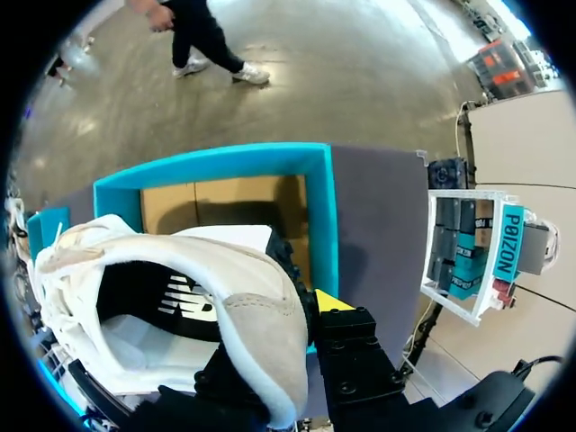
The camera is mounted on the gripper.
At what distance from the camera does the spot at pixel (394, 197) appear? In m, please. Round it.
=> ~0.39 metres
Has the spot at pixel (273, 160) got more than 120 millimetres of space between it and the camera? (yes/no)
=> yes
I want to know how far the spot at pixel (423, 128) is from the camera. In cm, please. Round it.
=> ~125 centimetres
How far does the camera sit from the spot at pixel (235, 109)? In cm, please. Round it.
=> ~103 centimetres
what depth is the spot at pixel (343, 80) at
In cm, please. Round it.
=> ~111 centimetres
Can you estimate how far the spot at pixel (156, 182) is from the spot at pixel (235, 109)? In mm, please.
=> ~1032 millimetres
